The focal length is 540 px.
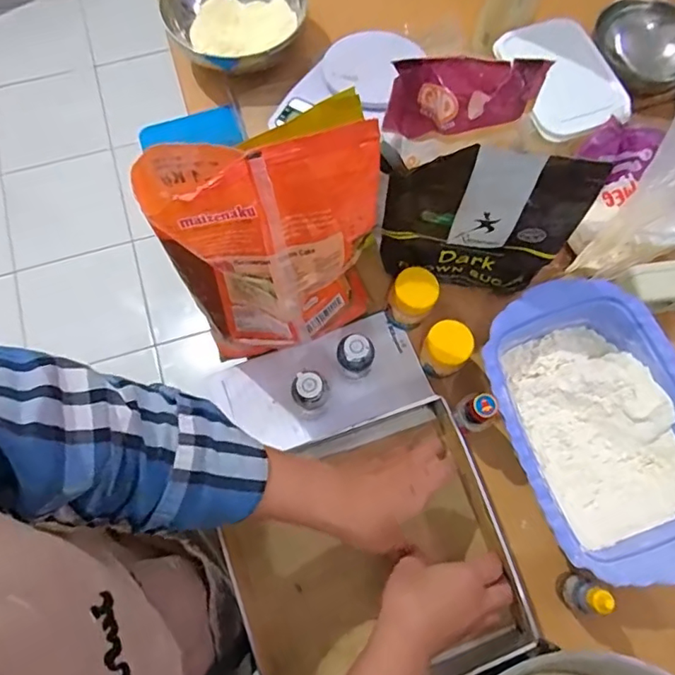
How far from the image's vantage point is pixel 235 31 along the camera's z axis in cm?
69.1

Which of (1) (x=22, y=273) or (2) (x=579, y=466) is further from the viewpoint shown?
(1) (x=22, y=273)

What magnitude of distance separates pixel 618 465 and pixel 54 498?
47.6 cm

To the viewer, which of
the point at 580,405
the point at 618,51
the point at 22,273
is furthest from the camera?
the point at 22,273

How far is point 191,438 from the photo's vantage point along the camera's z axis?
1.176ft

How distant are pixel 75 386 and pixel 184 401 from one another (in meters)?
0.074

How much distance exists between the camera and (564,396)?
1.718ft

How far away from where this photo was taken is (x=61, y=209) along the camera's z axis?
5.694 feet

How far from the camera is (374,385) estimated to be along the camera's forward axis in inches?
22.12

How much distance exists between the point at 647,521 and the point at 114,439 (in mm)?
458

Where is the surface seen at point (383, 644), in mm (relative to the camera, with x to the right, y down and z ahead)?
(33, 216, 380)

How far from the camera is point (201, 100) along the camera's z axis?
759 millimetres

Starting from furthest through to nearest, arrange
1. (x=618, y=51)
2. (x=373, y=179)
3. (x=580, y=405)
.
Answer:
(x=618, y=51), (x=580, y=405), (x=373, y=179)

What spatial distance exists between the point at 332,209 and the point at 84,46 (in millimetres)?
1693

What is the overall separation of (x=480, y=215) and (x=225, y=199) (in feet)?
0.775

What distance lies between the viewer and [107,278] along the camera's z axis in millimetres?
1486

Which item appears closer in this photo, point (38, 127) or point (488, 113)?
point (488, 113)

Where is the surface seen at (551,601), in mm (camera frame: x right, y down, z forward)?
(202, 248, 501)

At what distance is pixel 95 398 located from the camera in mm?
328

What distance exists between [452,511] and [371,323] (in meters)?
0.207

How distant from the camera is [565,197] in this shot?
17.09 inches

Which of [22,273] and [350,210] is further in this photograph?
[22,273]

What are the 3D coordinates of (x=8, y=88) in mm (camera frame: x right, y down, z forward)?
(-954, -723, 1614)
